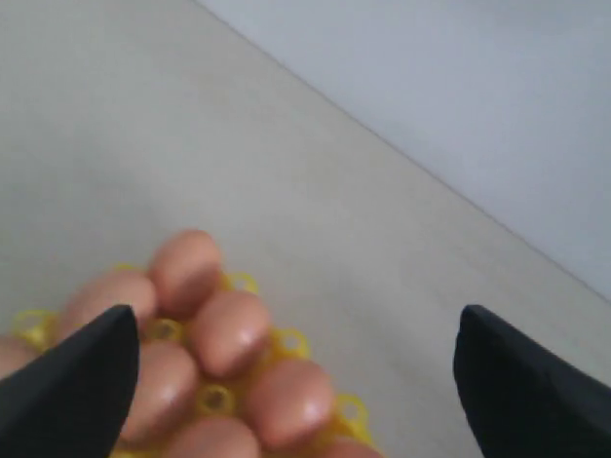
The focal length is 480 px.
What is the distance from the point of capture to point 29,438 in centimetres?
7.4

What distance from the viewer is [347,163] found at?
0.418 m

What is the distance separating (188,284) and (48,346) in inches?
2.81

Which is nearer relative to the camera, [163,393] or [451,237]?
[163,393]

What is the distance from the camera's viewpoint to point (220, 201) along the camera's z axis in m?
0.371

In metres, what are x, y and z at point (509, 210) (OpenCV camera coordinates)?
(0.164, -0.015, 0.389)

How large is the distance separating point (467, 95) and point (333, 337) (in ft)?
0.675

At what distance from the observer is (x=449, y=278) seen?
0.359 m

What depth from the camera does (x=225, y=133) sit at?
1.376 feet

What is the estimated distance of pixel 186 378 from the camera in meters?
0.228

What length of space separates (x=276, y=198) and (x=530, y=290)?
205 millimetres

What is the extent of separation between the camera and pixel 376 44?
0.395m

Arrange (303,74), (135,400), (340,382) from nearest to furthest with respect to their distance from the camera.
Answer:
(135,400), (340,382), (303,74)

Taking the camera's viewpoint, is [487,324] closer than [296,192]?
Yes

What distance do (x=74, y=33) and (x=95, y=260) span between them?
0.281 metres

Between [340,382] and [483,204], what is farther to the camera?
[483,204]

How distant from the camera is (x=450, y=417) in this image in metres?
0.296

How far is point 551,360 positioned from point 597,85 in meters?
0.268

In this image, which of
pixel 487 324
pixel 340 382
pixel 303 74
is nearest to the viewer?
pixel 487 324

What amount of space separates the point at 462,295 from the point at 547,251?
3.55 inches

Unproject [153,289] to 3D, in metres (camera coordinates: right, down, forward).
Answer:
(-0.081, 0.032, 0.257)

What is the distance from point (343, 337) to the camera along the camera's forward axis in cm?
31.5

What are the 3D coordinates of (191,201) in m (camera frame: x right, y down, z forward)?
(-0.087, -0.021, 0.367)
